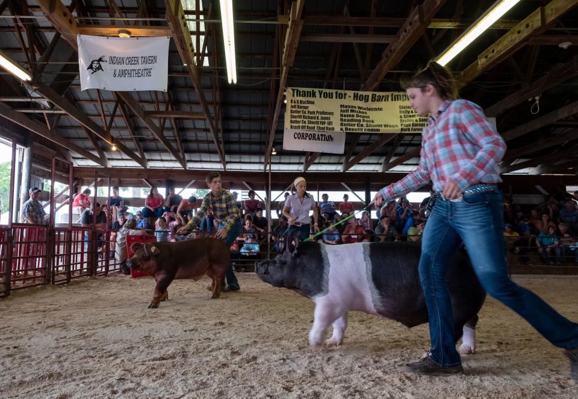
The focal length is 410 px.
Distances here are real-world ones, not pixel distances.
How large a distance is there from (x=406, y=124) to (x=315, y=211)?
253cm

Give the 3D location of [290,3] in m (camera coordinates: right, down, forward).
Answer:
(0.03, -3.83, 8.05)

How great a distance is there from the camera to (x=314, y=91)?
7.84m

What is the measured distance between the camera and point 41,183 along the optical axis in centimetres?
1532

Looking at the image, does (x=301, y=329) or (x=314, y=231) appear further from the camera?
(x=314, y=231)

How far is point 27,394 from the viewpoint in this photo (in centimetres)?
196

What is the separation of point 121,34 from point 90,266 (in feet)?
14.7

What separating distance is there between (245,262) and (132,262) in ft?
18.2

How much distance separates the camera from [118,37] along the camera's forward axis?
6.27 meters

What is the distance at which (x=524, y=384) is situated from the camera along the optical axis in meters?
2.06

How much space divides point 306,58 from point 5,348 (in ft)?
32.2

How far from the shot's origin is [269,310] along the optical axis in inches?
171

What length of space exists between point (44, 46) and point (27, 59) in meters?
2.38

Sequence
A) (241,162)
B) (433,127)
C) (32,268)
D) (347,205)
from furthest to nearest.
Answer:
1. (241,162)
2. (347,205)
3. (32,268)
4. (433,127)

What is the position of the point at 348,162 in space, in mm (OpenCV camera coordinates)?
(2292, -1443, 15945)

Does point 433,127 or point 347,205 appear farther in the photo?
point 347,205

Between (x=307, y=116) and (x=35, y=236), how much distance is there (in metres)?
5.15

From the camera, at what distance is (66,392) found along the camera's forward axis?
1.97 metres

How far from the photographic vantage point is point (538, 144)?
13031 millimetres

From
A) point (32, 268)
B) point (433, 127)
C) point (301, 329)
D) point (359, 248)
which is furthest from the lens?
point (32, 268)

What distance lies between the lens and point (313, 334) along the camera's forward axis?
8.77ft

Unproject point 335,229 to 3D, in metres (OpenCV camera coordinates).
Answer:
(1.12, 0.73, 10.03)

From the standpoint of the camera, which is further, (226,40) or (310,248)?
(226,40)
